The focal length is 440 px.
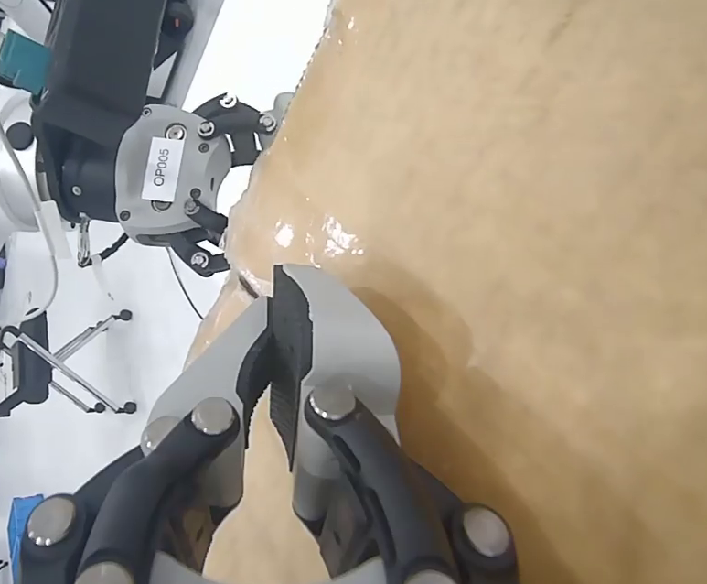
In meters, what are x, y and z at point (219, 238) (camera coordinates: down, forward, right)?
(-0.029, 0.229, -0.073)

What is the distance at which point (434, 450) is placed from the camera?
0.104 meters

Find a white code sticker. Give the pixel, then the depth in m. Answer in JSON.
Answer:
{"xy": [161, 167], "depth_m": 0.224}

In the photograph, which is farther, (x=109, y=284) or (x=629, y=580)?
(x=109, y=284)

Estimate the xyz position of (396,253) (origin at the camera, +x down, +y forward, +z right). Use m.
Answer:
(-0.010, 0.117, 0.010)

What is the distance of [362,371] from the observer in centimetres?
9.2

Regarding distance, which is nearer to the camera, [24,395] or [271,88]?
[271,88]

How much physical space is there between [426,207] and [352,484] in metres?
0.069

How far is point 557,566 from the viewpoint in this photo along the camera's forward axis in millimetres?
86

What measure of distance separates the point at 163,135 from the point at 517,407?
0.719ft

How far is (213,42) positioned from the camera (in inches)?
20.30

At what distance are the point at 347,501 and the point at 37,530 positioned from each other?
5.1cm

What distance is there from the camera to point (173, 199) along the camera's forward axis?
222mm

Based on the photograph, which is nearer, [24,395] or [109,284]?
[24,395]

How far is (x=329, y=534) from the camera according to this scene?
86 millimetres

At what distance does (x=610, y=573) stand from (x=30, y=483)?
4.258 m

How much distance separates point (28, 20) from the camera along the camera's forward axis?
1.504 meters

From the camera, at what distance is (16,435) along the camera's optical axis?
3518mm
